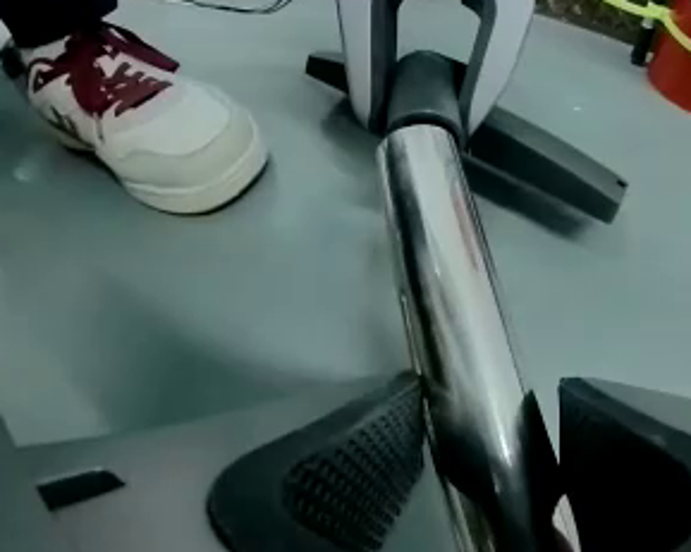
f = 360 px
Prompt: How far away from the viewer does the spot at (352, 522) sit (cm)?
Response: 9.1

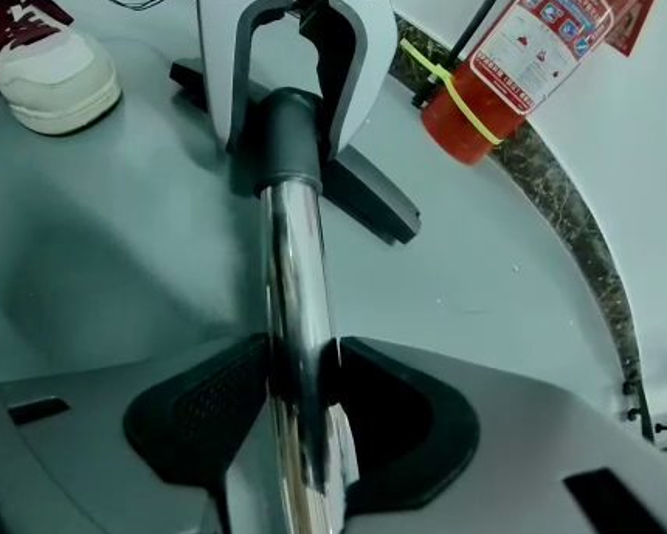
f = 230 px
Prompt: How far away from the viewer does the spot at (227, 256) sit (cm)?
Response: 14.9

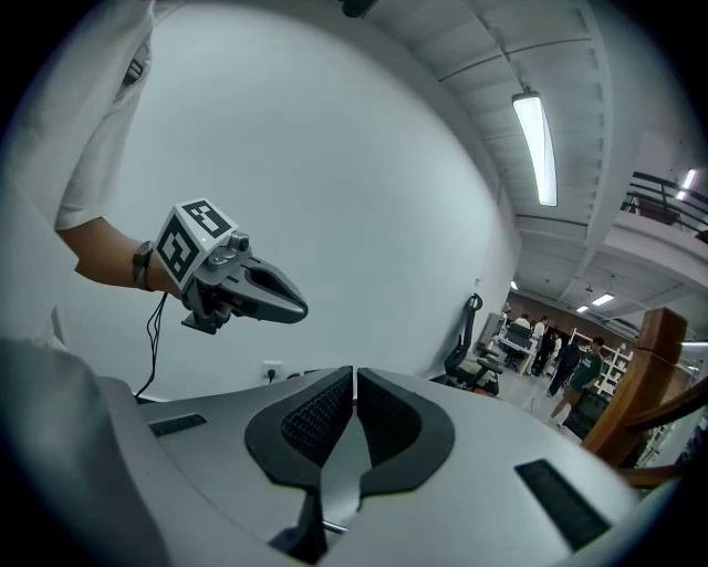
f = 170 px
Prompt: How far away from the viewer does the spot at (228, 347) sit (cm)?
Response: 60.9

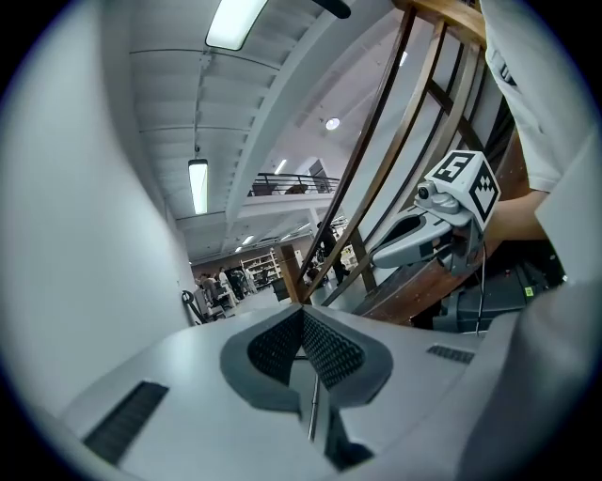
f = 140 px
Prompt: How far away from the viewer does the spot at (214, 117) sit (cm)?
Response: 100.9

